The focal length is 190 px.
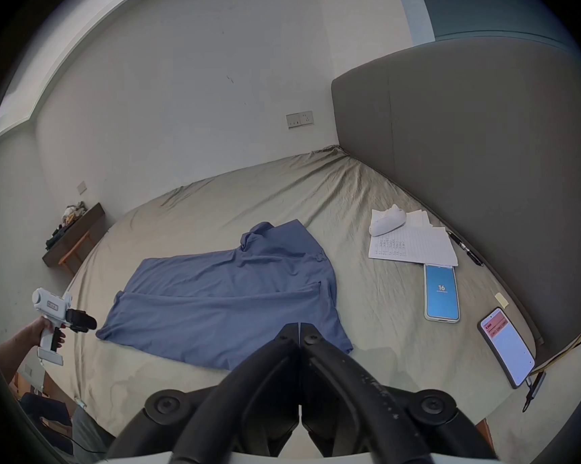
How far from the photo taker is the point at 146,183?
1.287m

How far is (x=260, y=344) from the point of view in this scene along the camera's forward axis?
29.9 centimetres

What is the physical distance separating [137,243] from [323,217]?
2.910 ft

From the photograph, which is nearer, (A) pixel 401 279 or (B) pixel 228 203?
(A) pixel 401 279

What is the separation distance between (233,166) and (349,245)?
1.160 m

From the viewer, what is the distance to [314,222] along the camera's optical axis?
568 millimetres

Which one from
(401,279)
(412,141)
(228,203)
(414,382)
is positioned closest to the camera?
(414,382)

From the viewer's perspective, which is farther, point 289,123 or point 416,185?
point 289,123

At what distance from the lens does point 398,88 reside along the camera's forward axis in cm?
42.2

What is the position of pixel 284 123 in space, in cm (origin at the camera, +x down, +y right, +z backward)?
(-74.7, -4.8, -118.8)

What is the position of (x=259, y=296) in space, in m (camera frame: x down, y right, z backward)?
(0.134, -0.066, -0.386)

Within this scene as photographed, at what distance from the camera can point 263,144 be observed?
125.7 centimetres

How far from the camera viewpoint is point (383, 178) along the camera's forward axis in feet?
2.408

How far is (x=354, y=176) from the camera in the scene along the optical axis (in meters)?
0.792

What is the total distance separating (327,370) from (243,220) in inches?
25.35

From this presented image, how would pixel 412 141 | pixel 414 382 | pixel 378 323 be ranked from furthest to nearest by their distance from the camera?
pixel 412 141, pixel 378 323, pixel 414 382

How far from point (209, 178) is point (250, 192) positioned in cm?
65.8

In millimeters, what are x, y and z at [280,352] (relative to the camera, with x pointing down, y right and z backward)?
(53, -5, -74)

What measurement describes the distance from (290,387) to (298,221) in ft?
1.645

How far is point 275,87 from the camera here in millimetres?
1039

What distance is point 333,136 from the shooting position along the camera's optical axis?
1250mm

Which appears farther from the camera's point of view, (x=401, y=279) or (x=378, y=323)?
(x=401, y=279)

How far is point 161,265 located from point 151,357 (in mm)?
336
